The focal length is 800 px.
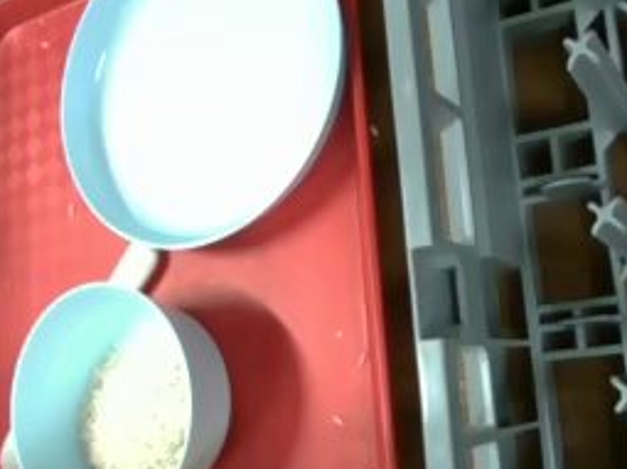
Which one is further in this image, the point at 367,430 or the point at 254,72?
the point at 254,72

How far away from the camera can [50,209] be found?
49.5 centimetres

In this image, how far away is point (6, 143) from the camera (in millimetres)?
526

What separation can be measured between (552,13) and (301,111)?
0.430ft

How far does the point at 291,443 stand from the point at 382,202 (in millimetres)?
123

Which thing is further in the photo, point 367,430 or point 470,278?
point 367,430

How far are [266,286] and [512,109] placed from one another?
15.0 cm

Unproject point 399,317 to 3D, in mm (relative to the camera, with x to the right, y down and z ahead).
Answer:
(40, 38, 360)

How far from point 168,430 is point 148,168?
14.3cm

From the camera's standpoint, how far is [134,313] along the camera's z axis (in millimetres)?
413

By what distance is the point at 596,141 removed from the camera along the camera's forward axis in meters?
0.309

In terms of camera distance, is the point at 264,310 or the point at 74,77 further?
the point at 74,77

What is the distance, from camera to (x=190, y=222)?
428 millimetres

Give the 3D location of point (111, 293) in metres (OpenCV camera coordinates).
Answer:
(-0.098, 0.029, 0.400)

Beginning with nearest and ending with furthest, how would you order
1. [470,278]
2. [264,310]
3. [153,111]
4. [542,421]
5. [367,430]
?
[470,278] < [542,421] < [367,430] < [264,310] < [153,111]

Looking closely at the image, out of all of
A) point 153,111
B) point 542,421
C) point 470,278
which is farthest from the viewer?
point 153,111

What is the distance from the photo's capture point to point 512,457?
29.1 centimetres

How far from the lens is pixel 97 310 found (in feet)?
1.363

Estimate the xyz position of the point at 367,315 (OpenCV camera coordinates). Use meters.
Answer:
(0.026, 0.037, 0.369)

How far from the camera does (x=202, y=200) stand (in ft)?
1.398

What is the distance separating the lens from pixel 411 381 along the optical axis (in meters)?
0.352

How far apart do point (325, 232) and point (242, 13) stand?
13.1 centimetres
